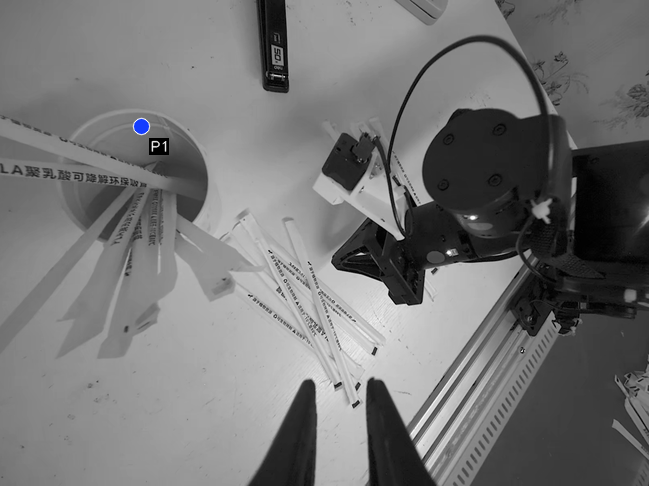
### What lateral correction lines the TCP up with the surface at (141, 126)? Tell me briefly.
16.1 cm to the left, roughly.

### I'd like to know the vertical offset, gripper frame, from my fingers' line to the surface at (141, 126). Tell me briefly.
Approximately 6.6 cm up.

